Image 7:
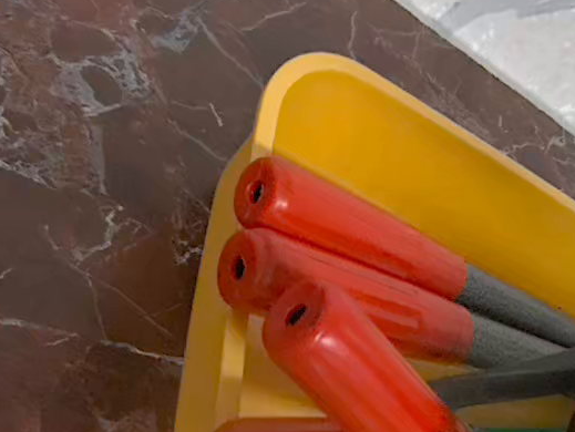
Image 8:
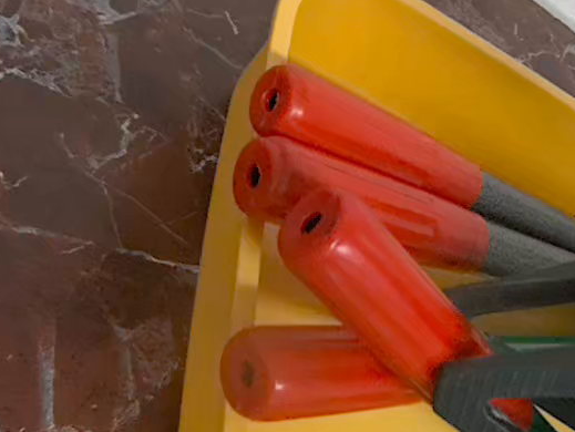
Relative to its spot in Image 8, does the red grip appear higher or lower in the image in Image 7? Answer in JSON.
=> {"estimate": "lower"}
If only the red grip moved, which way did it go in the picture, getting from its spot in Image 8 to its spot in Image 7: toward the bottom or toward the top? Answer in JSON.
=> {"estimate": "toward the bottom"}
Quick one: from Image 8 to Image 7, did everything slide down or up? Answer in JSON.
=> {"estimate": "down"}
